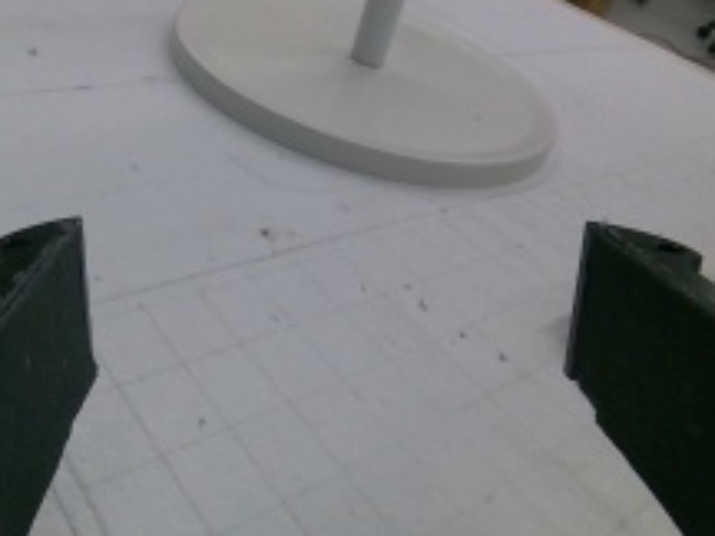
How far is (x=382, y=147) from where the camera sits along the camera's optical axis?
30.9cm

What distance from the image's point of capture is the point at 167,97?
0.314 meters

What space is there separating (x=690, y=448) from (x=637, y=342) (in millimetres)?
14

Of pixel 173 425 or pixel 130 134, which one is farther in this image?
pixel 130 134

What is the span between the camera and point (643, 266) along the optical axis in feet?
0.301

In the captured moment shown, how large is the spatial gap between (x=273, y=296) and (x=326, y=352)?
2.7cm

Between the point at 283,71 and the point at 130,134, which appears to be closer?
the point at 130,134

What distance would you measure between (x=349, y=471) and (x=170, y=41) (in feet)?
0.867

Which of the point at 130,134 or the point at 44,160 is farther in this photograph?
the point at 130,134

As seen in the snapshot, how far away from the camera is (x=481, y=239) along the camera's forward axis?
29.6cm

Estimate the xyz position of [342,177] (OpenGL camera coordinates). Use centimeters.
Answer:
(-0.7, 3.8, -30.3)

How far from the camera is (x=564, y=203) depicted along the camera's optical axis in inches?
13.59

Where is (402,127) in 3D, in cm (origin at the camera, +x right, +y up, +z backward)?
(1.9, 6.5, -33.2)

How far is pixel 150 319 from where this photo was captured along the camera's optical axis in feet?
0.671

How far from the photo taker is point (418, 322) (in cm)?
24.2

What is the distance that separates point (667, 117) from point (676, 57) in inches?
6.77

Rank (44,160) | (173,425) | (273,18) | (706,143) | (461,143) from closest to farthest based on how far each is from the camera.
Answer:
(173,425)
(44,160)
(461,143)
(273,18)
(706,143)

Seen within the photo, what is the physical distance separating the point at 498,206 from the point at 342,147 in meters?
0.073

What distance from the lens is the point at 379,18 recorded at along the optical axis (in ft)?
1.199

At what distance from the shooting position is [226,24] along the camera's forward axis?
37.4 centimetres

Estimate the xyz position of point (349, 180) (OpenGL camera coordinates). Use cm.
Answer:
(-0.4, 3.7, -30.3)

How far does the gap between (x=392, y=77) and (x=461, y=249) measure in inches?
5.24

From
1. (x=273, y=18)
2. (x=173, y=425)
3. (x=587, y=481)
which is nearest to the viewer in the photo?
(x=173, y=425)
